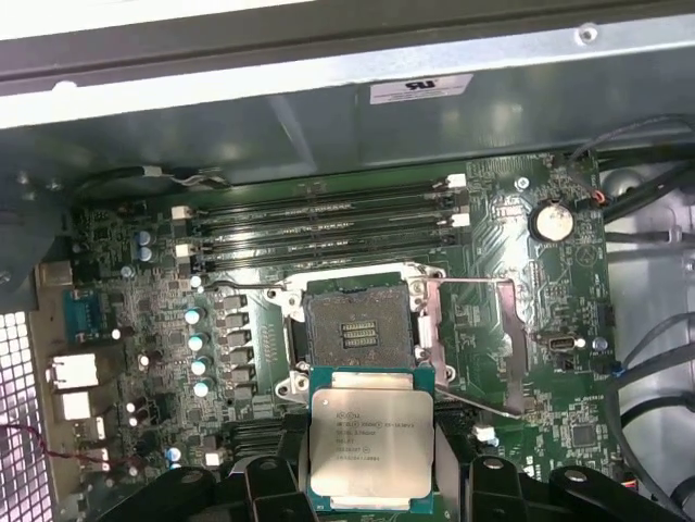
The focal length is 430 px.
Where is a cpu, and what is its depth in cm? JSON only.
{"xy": [371, 444], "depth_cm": 14.4}
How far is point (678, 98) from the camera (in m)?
0.168
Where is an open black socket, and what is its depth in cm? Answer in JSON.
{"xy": [358, 332], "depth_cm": 24.3}
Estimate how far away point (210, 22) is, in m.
0.093
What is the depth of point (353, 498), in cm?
14.5
